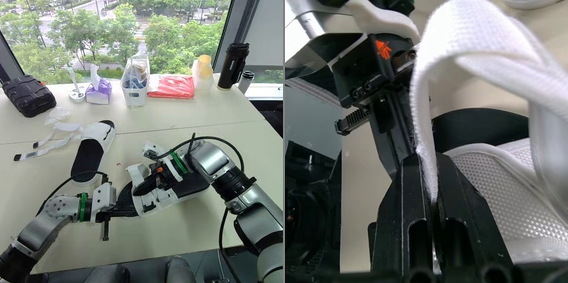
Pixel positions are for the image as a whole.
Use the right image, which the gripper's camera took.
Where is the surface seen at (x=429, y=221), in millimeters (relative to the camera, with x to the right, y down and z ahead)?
(1, 21, 62)

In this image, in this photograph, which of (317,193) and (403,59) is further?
(317,193)

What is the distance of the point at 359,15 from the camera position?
0.11m

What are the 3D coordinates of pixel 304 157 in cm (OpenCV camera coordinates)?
(-33.0, 4.4, 59.7)

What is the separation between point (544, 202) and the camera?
0.09 meters

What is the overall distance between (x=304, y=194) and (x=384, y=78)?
268 mm

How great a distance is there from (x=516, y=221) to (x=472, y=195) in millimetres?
38

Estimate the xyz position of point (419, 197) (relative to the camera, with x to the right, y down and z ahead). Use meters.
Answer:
(-0.002, 0.016, 0.064)

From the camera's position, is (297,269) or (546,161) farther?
(297,269)

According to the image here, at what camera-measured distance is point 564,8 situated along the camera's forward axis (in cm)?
16.5

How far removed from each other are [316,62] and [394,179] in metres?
0.08

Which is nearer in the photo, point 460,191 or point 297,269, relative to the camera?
point 460,191

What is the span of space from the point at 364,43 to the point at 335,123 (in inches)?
2.85

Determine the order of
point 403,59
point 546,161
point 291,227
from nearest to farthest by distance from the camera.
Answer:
point 546,161 → point 403,59 → point 291,227

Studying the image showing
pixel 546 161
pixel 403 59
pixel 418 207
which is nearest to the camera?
pixel 418 207

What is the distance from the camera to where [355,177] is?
22.5 centimetres

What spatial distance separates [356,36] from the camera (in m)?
0.11

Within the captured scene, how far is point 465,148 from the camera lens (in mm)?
119

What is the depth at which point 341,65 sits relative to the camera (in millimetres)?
130

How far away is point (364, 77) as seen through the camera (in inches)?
4.92

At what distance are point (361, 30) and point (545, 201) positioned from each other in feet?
0.38

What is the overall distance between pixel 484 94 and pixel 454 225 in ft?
0.44

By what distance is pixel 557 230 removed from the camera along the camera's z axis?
8.9 centimetres
